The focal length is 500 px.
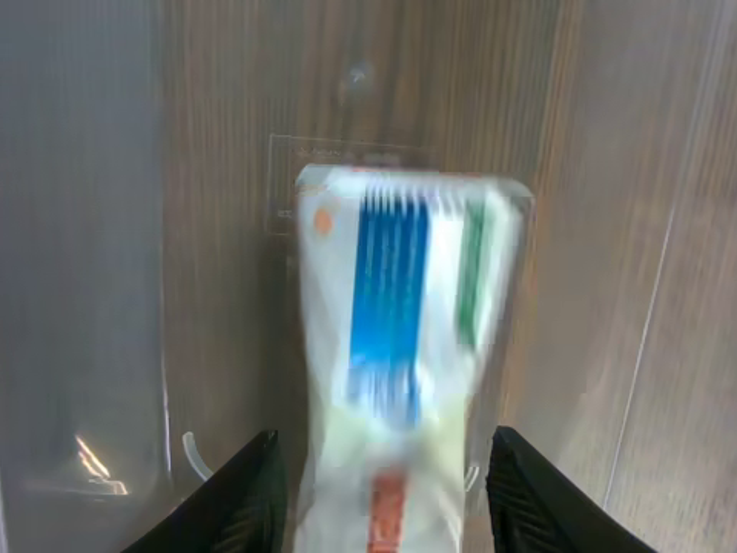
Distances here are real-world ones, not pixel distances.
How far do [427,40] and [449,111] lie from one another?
0.80 inches

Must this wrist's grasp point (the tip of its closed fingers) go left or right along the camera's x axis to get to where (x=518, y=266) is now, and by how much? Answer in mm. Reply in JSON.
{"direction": "right", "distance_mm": 43}

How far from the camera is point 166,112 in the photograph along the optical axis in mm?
151

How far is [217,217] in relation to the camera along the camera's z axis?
15.7cm

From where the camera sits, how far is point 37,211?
0.160m

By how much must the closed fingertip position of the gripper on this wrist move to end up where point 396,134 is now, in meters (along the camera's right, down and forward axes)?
(0.005, -0.076, 0.052)

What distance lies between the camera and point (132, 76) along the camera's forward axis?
149mm

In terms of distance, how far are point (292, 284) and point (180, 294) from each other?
0.121 ft

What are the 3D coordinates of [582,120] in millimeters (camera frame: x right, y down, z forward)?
(63, -45, 142)

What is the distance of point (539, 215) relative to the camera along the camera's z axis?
14.9 cm

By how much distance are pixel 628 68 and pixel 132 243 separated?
15.8 cm

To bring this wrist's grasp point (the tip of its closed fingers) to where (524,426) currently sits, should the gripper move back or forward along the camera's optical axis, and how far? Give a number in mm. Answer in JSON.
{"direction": "forward", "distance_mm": 70}

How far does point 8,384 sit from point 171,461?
6.1 cm

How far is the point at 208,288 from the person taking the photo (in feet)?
0.533

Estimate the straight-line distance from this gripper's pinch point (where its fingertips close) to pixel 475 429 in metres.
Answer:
0.079

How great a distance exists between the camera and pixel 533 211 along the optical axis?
14.9 cm

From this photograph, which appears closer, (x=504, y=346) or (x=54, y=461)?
(x=504, y=346)

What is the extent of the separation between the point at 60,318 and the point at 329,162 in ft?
0.340

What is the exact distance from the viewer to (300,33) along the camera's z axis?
0.469 feet

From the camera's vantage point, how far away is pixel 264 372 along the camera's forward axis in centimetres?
16.8

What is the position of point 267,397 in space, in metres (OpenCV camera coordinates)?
(-0.034, 0.041, 0.170)

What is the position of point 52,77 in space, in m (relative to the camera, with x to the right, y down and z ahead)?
(-0.093, -0.059, 0.151)

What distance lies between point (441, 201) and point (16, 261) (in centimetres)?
14.1

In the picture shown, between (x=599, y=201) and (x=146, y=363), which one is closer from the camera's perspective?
(x=599, y=201)
